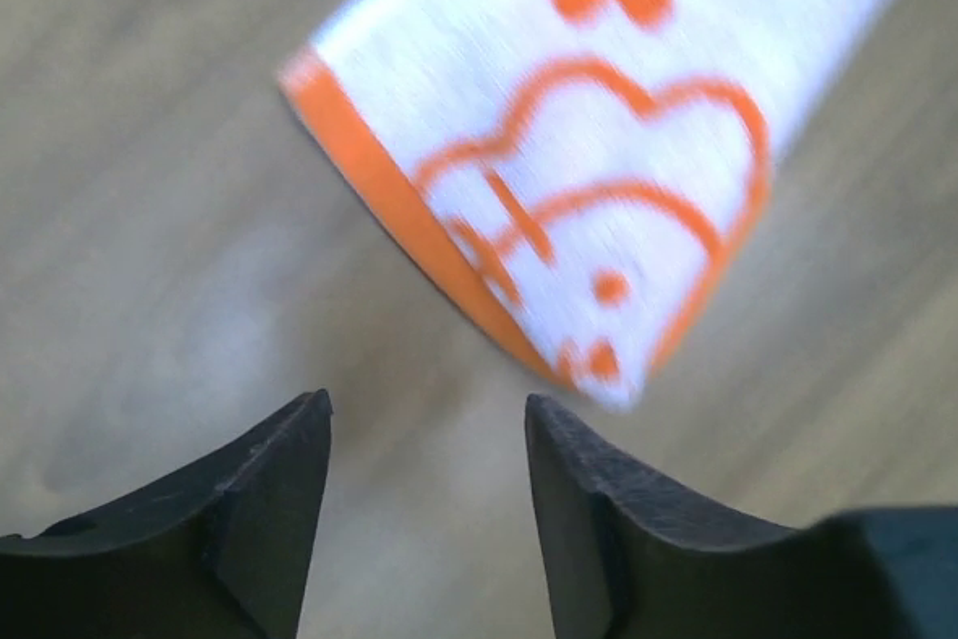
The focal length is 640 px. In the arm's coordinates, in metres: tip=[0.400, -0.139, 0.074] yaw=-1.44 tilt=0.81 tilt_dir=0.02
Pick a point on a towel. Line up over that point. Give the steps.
Towel: pixel (564, 115)
Spot straight below the gripper: (413, 370)
Gap right in the picture ≈ 0.045 m
Gap up in the picture ≈ 0.078 m
Picture right, in the arm's axes = (cos(yaw), sin(yaw)) = (cos(-1.44), sin(-1.44)) = (0.130, -0.991)
Picture up, in the arm's axes = (-sin(yaw), cos(yaw)) = (0.991, 0.130)
Move = gap right × picture right + gap up × picture up = 0.045 × (0.130, -0.991) + 0.078 × (0.991, 0.130) = (0.083, -0.034) m
Target = tip + move = (0.400, -0.139) + (0.083, -0.034) = (0.483, -0.173) m
Distance to move = √(0.083² + (-0.034)²) = 0.090 m
Already lined up (within 0.02 m)? 0.090 ≥ 0.02, so no
